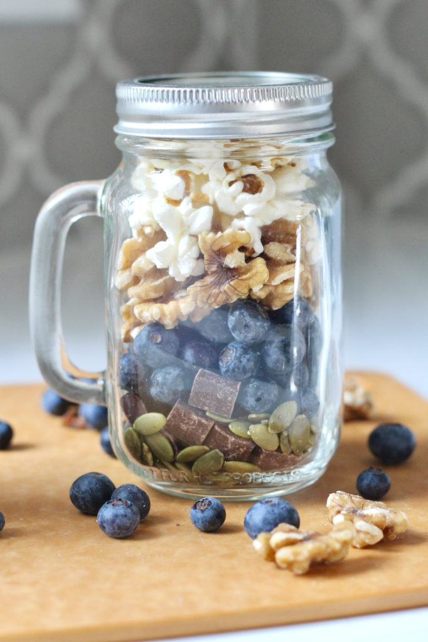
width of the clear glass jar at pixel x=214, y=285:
4.0 inches
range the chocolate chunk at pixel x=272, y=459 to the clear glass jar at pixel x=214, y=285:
2.5 inches
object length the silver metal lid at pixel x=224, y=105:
2.7 inches
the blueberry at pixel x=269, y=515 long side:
0.7 inches
